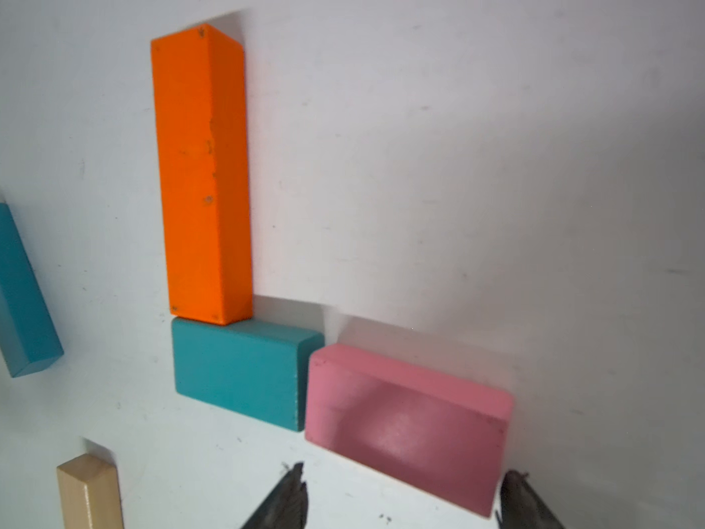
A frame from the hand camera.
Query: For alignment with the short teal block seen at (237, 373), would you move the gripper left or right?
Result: Left for the short teal block seen at (237, 373).
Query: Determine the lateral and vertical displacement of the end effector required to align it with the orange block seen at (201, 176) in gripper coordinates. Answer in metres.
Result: Shift 0.068 m to the left and 0.072 m up.
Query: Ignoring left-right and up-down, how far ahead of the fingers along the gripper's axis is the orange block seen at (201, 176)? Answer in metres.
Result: 0.051 m in the pointing direction.
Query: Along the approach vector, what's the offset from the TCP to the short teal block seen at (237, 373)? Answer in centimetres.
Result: About 2.9 cm, forward only.
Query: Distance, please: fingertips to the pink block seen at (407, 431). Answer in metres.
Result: Something like 0.020 m.
